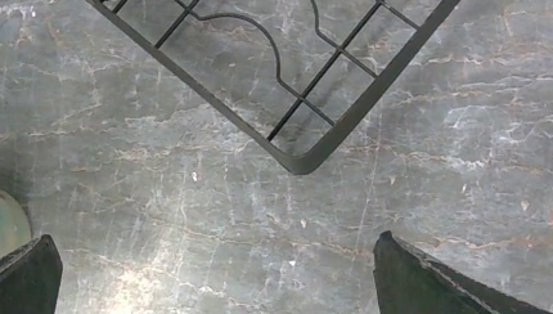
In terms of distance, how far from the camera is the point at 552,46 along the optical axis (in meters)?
0.34

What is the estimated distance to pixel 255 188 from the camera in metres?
0.34

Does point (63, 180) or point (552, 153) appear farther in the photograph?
point (63, 180)

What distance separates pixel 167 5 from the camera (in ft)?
1.20

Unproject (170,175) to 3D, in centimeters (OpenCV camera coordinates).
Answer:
(-6.7, 1.2, 34.5)

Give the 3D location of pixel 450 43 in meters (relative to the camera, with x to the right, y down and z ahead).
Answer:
(0.102, -0.067, 0.343)

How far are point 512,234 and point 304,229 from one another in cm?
11.5

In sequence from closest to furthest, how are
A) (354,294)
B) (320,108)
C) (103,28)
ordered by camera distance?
(354,294), (320,108), (103,28)

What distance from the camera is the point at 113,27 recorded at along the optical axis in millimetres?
367

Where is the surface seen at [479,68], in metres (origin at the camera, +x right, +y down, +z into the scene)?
(0.117, -0.051, 0.339)

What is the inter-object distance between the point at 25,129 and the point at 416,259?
31.3cm

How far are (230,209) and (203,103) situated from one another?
0.227 ft

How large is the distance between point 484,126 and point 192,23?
0.19 meters

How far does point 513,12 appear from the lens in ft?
1.12

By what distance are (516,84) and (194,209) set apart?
7.92 inches

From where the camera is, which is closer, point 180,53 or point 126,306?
point 126,306

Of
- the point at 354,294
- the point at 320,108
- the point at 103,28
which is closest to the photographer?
the point at 354,294

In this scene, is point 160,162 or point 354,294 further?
point 160,162

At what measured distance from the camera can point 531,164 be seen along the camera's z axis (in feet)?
1.07

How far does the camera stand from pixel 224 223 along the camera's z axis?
0.34m

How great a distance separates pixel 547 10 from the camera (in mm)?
341

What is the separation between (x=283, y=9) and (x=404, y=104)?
96mm

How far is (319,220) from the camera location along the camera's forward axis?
0.33m
